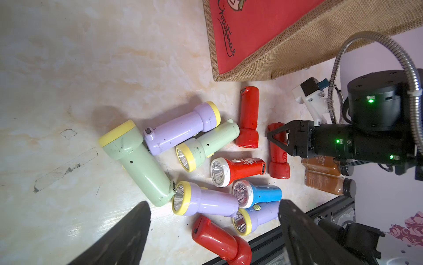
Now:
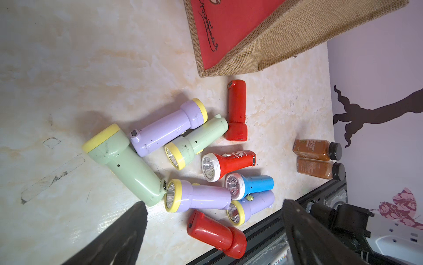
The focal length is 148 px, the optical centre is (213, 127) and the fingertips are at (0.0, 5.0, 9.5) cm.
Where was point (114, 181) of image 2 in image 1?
[124, 178]
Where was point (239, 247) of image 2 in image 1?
[244, 258]
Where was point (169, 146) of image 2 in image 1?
[181, 147]
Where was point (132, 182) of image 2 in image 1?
[143, 180]
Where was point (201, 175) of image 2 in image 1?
[209, 179]
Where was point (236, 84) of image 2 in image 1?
[249, 90]
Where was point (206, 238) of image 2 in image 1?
[211, 245]
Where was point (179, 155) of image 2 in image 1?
[190, 156]
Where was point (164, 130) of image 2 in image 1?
[177, 131]
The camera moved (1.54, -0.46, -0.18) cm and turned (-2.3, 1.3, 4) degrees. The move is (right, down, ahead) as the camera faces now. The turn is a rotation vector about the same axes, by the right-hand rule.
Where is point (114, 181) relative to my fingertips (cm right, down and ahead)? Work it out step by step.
In image 1: (124, 178)
Lens distortion: small
Corrected for the turn = (124, 178) rotated by (2.3, -1.3, -4) degrees = (124, 178)
Disparity in x = 124 - 114 = 10 px
Pixels from centre = 124 - 213 = -89 px
Depth = (focal length × move right - pixels from centre × move ahead) / disparity = (148 × 1.54 - (-89) × (-0.18)) / 10 = (227.92 - 16.02) / 10 = 211.9 / 10 = 21.2 cm
Right of the camera ≈ -14.2 cm
Down from the camera ≈ 7.3 cm
Offset = (right, down, depth) - fingertips = (-14.2, 7.3, 21.2) - (0.0, 5.0, 9.5) = (-14.2, 2.3, 11.7) cm
If I closed now, would that point be between the fingertips? no
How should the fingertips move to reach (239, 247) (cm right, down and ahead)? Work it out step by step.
In image 1: (244, 258)
Lens distortion: small
Corrected for the turn = (244, 258) rotated by (2.3, -1.3, -4) degrees = (248, 245)
Disparity in x = 248 - 239 = 9 px, too small to triangulate
Estimated depth ≈ 28.0 cm
Right of the camera ≈ 5.0 cm
Down from the camera ≈ 21.2 cm
Offset = (right, down, depth) - fingertips = (5.0, 21.2, 28.0) - (0.0, 5.0, 9.5) = (5.0, 16.2, 18.5) cm
If I closed now, would that point be between the fingertips? no
